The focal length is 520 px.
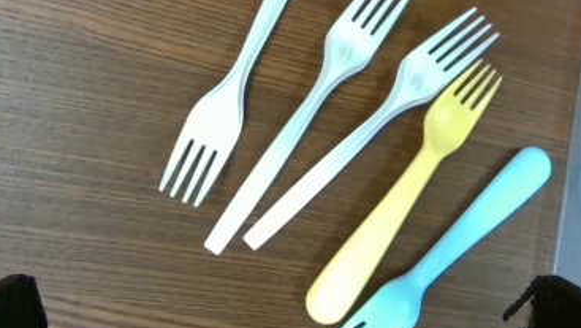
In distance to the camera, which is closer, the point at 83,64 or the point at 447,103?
the point at 83,64

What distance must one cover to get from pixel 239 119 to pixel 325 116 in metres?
0.045

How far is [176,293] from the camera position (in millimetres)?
250

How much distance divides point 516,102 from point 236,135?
16.0 centimetres

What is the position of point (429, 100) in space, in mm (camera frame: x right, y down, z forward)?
(76, -35, 278)

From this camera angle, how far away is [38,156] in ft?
0.793

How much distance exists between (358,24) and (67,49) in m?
0.149

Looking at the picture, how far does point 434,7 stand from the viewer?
0.926 ft

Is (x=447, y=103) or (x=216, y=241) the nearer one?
(x=216, y=241)

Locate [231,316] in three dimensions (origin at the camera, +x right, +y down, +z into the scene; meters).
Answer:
(-0.028, 0.073, 0.255)

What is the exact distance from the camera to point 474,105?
282 mm

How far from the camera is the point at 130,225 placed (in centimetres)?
24.8

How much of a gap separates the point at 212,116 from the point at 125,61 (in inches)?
2.02

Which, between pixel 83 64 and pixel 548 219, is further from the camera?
pixel 548 219

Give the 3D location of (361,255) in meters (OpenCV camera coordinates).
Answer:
(0.035, 0.045, 0.259)

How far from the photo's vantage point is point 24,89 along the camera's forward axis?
242 mm

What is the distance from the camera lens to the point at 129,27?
0.826ft

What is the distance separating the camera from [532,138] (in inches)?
11.37

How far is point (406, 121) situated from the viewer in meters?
0.275

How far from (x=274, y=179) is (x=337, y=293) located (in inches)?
2.49

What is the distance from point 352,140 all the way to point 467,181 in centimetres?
6.9
